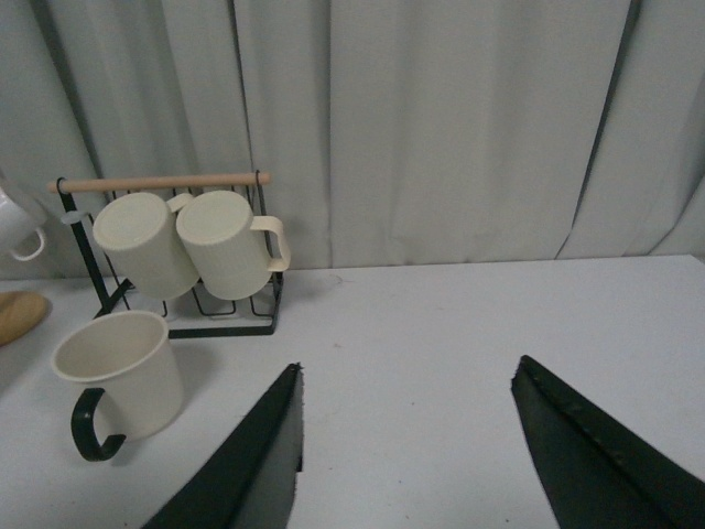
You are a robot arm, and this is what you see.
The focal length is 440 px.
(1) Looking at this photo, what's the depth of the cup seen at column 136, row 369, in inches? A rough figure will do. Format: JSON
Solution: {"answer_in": 14}
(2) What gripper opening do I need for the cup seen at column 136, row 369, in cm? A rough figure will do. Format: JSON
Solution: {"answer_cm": 8}
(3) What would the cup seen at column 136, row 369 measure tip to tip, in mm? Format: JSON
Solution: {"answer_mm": 117}
